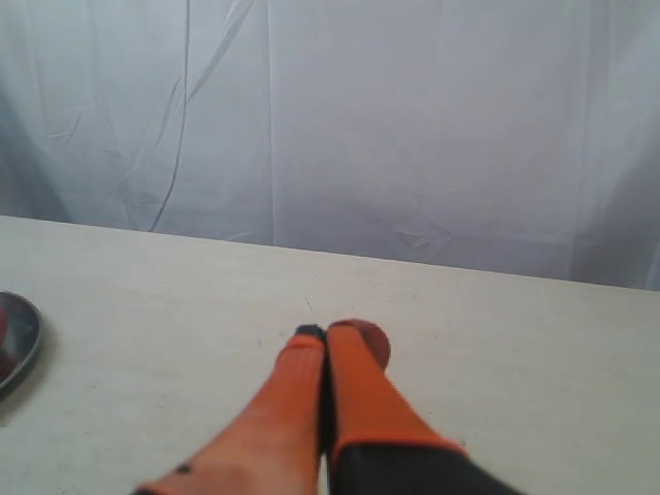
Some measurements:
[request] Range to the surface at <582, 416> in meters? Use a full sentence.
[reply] Relative to the camera, the surface at <582, 416> sits at a depth of 0.433 metres.
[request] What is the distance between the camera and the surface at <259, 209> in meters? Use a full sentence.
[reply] The estimated depth of the surface at <259, 209> from the camera is 0.875 metres.
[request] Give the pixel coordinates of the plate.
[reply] <15, 334>
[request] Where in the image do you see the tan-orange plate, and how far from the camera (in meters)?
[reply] There isn't a tan-orange plate in this view.
